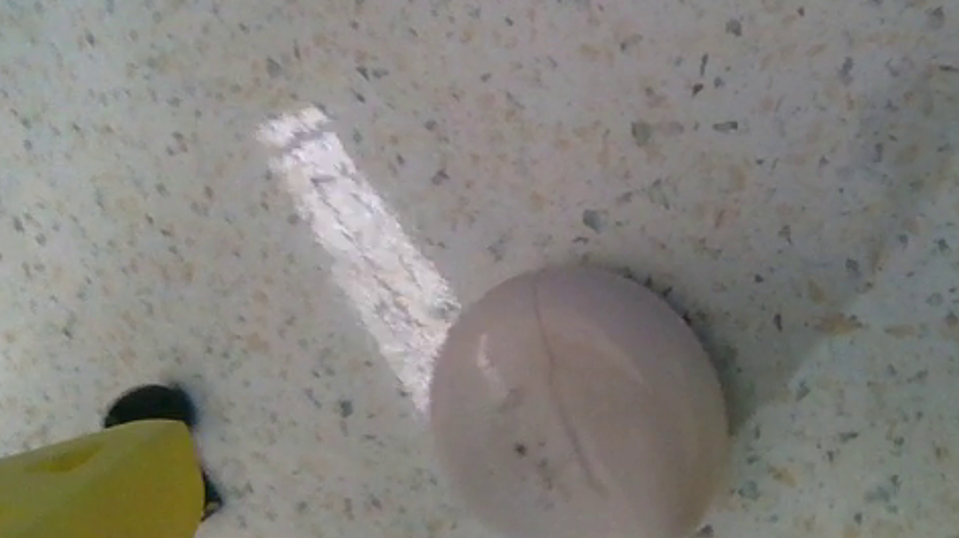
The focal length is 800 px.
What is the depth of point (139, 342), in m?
0.18
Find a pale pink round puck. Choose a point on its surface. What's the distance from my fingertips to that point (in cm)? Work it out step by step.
Where the fingertips would meet: pixel (589, 459), depth ≈ 9.3 cm
Pale pink round puck: pixel (578, 400), depth ≈ 11.8 cm
Forward = object depth − fingertip depth = 11.8 − 9.3 = 2.5 cm
Right of the fingertips ≈ -0.1 cm
Down from the fingertips ≈ 0.0 cm
Distance = √(forward² + right² + down²) = √(2.5² + (-0.1)² + 0.0²) = 2.5 cm
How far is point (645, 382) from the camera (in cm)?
11.4
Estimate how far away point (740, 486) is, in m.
0.13
